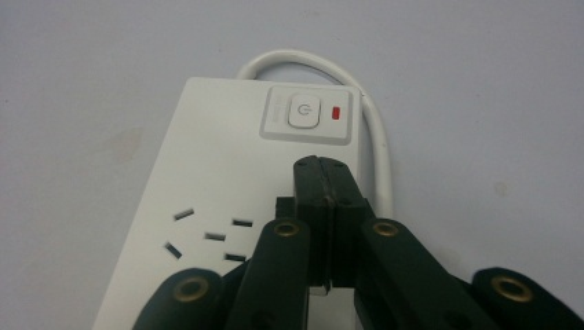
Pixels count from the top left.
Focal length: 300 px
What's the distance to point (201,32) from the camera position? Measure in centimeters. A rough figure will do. Somewhere near 20 cm.
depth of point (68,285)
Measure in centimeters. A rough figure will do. Its depth is about 13 cm.
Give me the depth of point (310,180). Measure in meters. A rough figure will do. It's 0.09 m away.
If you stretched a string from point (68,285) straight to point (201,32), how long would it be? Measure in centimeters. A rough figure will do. About 16 cm, straight-line.
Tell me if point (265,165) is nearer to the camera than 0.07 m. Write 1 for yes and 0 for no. 0
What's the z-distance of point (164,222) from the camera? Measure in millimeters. The camera is 113 mm from point (164,222).
